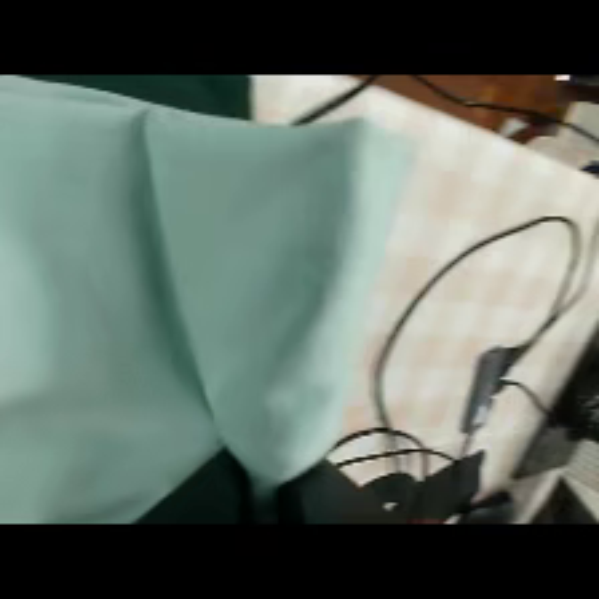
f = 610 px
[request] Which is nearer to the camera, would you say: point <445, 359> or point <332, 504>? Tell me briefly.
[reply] Point <332, 504>.
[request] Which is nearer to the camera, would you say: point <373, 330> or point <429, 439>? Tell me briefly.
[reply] Point <373, 330>.
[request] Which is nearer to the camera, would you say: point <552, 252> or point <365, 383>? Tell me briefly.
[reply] Point <365, 383>.
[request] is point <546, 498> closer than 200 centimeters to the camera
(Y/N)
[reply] Y
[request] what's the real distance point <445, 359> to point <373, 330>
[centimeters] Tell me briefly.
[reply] That's roughly 16.7 centimeters.
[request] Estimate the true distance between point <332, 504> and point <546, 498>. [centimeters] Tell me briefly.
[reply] They're about 127.2 centimeters apart.
